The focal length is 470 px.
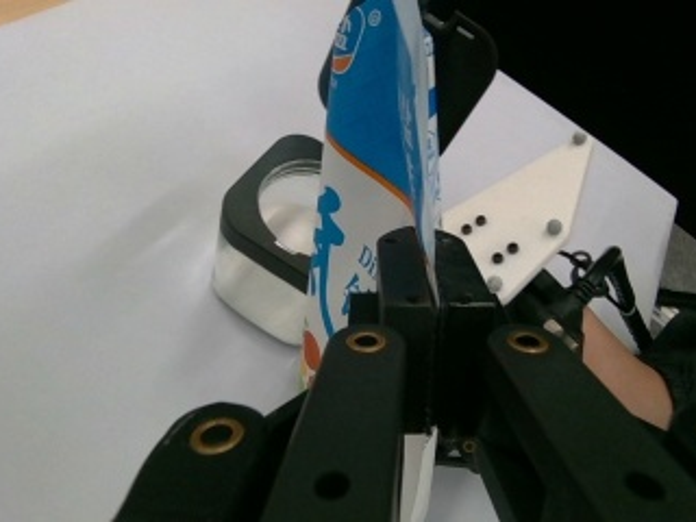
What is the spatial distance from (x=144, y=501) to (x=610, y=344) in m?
0.230

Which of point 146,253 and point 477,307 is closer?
point 477,307

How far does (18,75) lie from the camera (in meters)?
0.310

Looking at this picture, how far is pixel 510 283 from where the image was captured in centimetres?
16.8

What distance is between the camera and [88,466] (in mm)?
217

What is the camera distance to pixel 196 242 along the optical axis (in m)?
0.289

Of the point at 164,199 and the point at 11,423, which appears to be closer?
the point at 11,423

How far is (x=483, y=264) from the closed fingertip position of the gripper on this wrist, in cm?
7.7

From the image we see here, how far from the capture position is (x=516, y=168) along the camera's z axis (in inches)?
16.47

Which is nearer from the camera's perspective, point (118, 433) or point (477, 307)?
point (477, 307)

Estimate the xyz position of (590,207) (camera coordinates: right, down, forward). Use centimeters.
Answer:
(22.4, -4.9, 42.4)

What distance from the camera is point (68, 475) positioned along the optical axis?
0.214 m

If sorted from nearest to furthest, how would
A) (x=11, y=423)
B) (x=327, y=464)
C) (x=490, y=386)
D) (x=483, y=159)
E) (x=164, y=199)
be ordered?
(x=327, y=464), (x=490, y=386), (x=11, y=423), (x=164, y=199), (x=483, y=159)

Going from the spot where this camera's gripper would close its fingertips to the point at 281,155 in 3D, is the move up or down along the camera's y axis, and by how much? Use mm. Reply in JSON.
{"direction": "up", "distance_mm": 54}

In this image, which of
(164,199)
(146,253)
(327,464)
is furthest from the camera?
(164,199)

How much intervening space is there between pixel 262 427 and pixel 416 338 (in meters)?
0.032

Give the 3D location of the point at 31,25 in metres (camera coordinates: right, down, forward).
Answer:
(-0.218, -0.163, 0.334)

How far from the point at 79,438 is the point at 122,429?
0.059ft

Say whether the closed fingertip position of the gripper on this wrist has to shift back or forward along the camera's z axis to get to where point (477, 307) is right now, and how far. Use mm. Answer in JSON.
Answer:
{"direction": "back", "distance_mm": 31}

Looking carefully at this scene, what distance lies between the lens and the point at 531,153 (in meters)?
0.437

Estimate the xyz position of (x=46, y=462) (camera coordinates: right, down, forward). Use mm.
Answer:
(-133, 89, 214)

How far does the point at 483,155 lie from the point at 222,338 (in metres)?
0.277

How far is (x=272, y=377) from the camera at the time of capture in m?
0.262

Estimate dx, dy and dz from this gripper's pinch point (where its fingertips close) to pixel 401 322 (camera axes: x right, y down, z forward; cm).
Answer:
(-0.6, 0.9, -3.0)

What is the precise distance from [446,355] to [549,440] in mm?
30

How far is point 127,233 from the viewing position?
0.278 metres

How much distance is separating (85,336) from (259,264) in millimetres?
104
